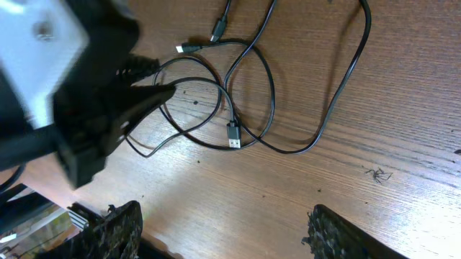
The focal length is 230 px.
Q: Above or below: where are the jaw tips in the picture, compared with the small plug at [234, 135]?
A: Below.
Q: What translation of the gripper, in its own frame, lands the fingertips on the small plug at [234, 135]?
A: Right by 0.6 cm, down by 4.5 cm, forward by 16.4 cm.
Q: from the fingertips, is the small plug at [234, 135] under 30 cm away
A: Yep.
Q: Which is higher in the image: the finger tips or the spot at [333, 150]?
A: The spot at [333, 150].
